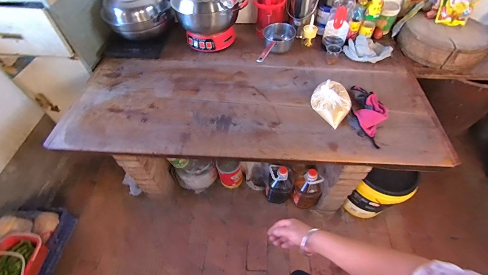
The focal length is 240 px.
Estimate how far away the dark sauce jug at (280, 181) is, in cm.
142.2
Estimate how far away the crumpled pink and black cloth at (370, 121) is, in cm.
96.8
